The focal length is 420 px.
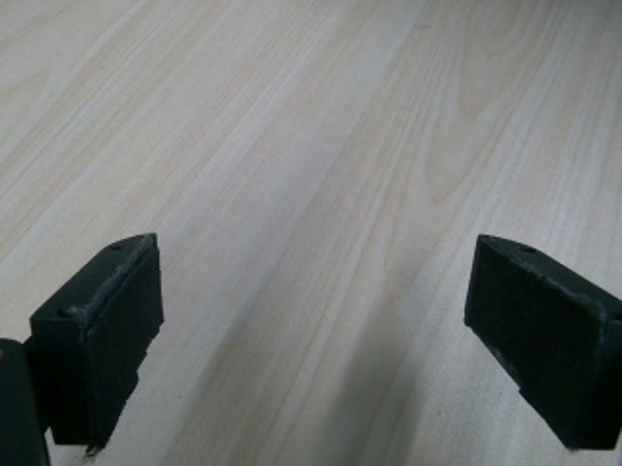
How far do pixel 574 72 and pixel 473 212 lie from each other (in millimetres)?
84

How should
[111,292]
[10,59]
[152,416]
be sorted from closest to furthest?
[111,292], [152,416], [10,59]

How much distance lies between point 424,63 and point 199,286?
0.428 ft

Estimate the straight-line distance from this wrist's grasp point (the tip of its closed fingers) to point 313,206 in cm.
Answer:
3.8

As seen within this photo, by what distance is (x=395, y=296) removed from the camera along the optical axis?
0.136 meters

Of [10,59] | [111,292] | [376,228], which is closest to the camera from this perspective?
[111,292]

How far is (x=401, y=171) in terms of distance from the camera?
0.513ft

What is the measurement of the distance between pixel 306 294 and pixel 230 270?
0.085 feet

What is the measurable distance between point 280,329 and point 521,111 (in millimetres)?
126

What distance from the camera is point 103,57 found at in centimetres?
17.9

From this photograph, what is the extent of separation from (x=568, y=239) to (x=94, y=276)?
0.145 m

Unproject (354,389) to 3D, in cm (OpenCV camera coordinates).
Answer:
(1.2, 4.5, 12.3)

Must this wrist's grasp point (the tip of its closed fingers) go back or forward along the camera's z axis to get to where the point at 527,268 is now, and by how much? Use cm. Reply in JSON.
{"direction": "back", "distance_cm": 3.4}

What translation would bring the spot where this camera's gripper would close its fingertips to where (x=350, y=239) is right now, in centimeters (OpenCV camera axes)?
(1.2, -0.5, 3.0)

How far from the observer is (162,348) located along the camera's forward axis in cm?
12.5

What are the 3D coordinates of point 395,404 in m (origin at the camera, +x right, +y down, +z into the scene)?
(0.024, 0.049, 0.122)

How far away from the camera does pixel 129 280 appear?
0.076 meters

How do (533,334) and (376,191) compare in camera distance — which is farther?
(376,191)

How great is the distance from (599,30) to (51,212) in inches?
9.34

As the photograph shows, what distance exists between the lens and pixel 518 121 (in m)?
0.169

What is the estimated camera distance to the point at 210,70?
176mm

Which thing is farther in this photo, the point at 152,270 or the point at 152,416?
the point at 152,416

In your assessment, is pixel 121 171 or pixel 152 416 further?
pixel 121 171

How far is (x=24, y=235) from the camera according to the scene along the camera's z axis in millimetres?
140

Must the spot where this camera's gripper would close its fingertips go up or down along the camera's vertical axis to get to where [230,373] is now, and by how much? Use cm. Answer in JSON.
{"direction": "down", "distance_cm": 3.4}

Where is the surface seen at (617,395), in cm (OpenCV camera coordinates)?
(4.6, 2.4, 6.7)

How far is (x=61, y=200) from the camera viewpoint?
0.481ft
